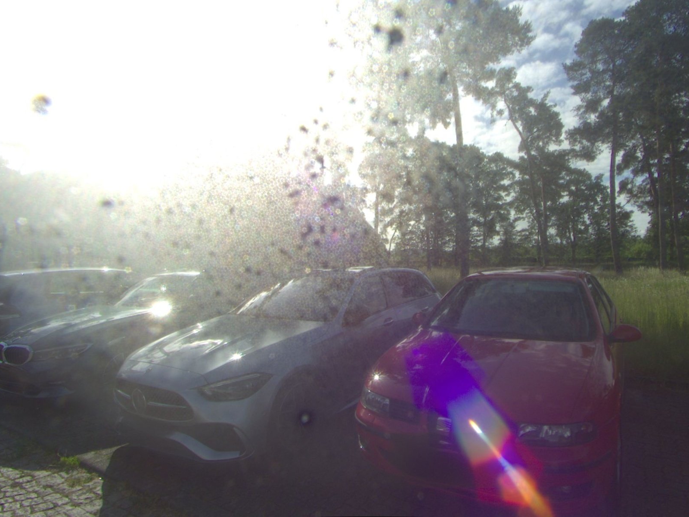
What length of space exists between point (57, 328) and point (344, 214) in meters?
10.7

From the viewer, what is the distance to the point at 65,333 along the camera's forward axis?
4765 mm

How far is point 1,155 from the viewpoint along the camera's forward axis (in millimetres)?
35900

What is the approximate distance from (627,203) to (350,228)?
138ft

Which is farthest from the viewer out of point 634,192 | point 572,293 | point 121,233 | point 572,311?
point 121,233

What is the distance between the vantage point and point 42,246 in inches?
2641

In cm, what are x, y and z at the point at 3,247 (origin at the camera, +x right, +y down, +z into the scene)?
(-5803, -181, 7563)

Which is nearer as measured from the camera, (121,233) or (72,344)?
(72,344)

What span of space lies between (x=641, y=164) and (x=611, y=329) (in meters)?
44.2

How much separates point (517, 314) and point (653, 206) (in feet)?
174

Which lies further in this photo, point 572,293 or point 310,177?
point 310,177

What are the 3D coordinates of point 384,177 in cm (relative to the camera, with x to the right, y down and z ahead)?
(122, -234, 1264)

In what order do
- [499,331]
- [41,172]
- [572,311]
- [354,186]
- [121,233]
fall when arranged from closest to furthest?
[499,331] → [572,311] → [354,186] → [41,172] → [121,233]

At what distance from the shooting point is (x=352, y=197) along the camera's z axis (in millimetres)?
14711

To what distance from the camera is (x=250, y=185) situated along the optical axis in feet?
93.7

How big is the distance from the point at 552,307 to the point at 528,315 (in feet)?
0.95

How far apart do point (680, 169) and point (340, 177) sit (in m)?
44.4

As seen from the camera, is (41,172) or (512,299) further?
(41,172)

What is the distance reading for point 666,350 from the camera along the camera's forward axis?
199 inches

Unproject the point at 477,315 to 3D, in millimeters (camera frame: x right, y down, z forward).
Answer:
(1480, 603, 4603)

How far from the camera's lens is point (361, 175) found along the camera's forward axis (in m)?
13.0

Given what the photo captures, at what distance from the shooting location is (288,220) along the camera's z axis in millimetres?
10954

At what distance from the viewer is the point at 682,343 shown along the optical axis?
5801 millimetres
